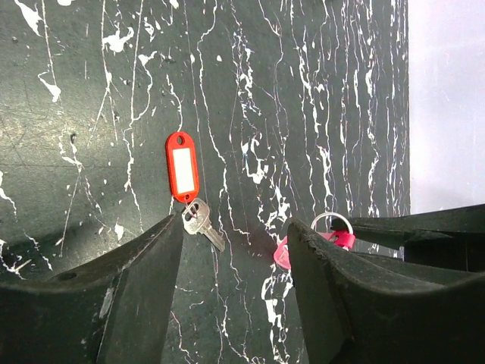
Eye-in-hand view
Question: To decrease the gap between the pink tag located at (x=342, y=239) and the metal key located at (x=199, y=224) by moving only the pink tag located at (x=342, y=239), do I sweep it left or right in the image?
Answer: Left

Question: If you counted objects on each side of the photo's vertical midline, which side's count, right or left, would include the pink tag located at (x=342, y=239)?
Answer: Right

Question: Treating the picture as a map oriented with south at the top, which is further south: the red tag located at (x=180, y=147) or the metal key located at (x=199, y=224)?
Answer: The red tag

